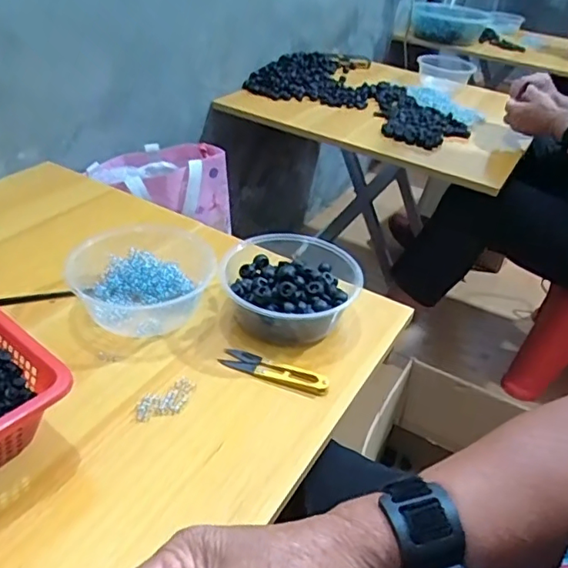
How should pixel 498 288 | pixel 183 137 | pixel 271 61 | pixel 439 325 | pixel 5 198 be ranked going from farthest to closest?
pixel 498 288 → pixel 439 325 → pixel 271 61 → pixel 183 137 → pixel 5 198

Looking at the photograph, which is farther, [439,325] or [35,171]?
[439,325]

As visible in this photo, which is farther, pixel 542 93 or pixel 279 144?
pixel 279 144

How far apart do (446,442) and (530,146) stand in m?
0.626

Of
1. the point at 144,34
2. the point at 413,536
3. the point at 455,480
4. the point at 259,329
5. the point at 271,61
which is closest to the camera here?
the point at 413,536

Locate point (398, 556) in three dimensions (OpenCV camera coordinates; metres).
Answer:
(0.055, 0.132, 0.266)

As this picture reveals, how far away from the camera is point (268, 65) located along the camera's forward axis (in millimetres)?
1180

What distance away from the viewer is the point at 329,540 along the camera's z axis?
26.3cm

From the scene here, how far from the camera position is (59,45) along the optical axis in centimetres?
79.5

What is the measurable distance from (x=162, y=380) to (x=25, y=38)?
53.6cm

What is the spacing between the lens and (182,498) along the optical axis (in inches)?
16.31

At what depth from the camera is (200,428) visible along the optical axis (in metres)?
0.463

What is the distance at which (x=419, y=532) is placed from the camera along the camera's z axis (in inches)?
10.56

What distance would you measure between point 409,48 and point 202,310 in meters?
1.325

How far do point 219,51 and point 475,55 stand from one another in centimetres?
97.9

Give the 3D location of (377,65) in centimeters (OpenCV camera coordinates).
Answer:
(23.4, -54.8, 137.7)

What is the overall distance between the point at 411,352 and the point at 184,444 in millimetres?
968

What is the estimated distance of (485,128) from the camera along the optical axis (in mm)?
1126

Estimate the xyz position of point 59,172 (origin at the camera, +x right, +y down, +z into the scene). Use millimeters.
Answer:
(-323, -161, 795)

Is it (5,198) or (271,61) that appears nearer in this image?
(5,198)

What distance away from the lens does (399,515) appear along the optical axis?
27.5 cm

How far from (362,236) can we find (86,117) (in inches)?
37.71

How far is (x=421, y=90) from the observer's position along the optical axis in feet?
4.111
